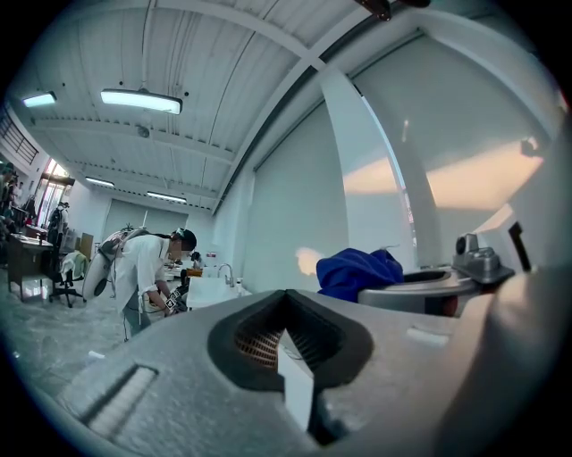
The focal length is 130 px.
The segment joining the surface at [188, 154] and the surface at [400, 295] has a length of 313.6 cm.
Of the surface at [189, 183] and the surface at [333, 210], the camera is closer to the surface at [333, 210].
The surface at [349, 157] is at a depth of 54.4 cm.
